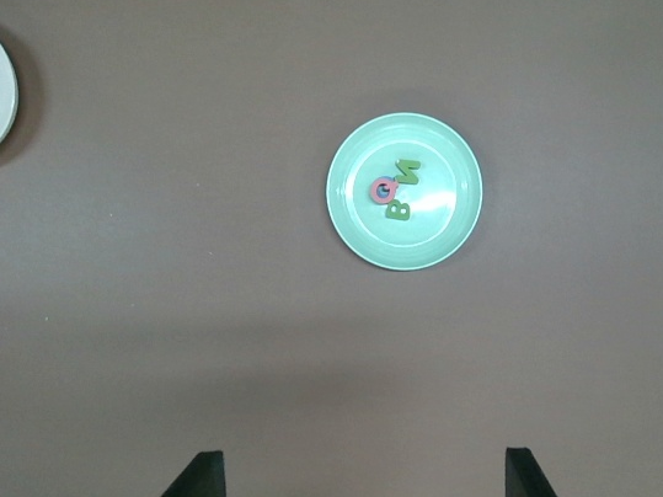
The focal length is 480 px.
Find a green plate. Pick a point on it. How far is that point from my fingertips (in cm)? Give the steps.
Where the fingertips would meet: pixel (365, 457), depth ≈ 16.4 cm
Green plate: pixel (402, 192), depth ≈ 62.2 cm
Ahead = object depth - fingertip depth = 62.2 - 16.4 = 45.8 cm
Right of the fingertips ≈ 1.9 cm
Down from the fingertips ≈ -17.9 cm
Distance = sqrt(ahead^2 + right^2 + down^2) = sqrt(45.8^2 + 1.9^2 + (-17.9)^2) = 49.2 cm
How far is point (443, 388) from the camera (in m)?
0.647
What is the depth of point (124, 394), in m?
0.648
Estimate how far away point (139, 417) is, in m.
0.650
